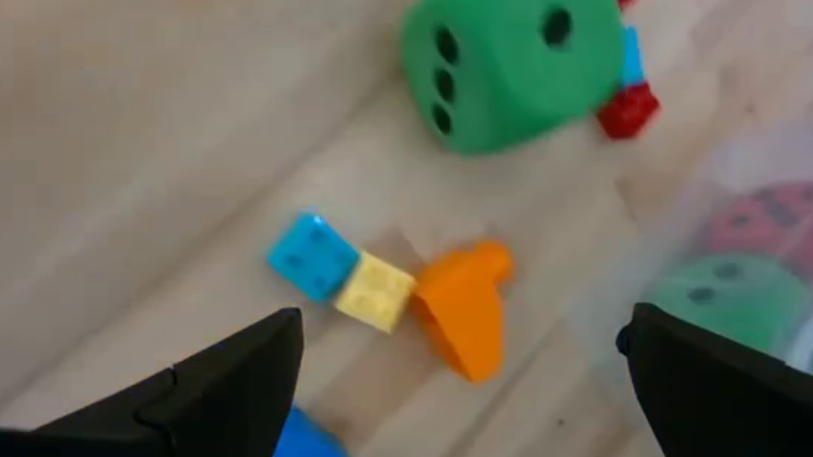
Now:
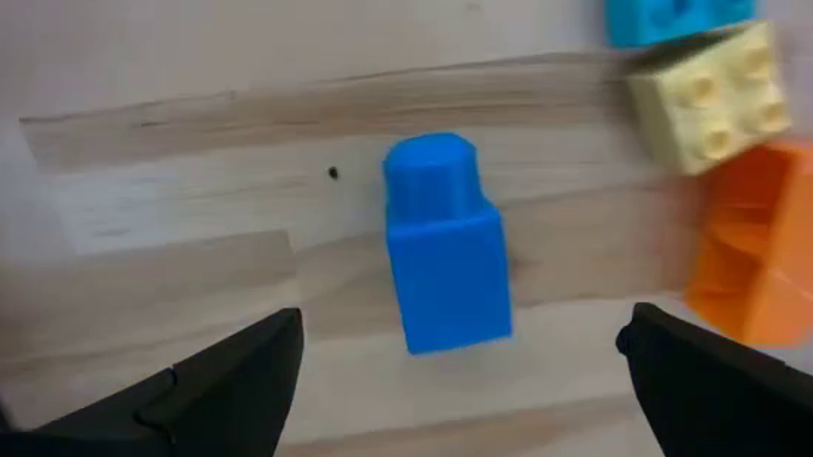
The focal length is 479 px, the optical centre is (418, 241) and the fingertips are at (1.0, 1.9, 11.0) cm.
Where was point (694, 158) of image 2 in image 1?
[381, 326]
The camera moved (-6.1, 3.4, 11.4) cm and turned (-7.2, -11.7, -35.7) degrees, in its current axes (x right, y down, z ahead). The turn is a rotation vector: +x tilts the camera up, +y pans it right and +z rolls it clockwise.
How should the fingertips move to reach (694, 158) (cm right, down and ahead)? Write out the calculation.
Match in image 1: (381, 326)
Lens distortion: small
Without the rotation = (381, 326) rotated by (7.2, 11.7, 35.7) degrees = (449, 261)
Parallax in x = 449 - 694 = -245 px
Pixels from centre = 449 - 418 = 31 px
Depth = (focal length × move right - pixels from centre × move ahead) / parallax = (479 × (-6.1) - 31 × 11.4) / (-245) = (-2921.9 - 353.4) / (-245) = -3275.3 / (-245) = 13.4 cm
Right of the camera = (x - centre x) × depth / focal length = (694 - 418) × 13.4 / 479 = 7.7 cm
Down from the camera = (y - centre y) × depth / focal length = (158 - 241) × 13.4 / 479 = -2.3 cm
Offset = (right, down, depth) - fingertips = (7.7, -2.3, 13.4) - (1.0, 1.9, 11.0) = (6.7, -4.2, 2.4) cm
Between the fingers? no
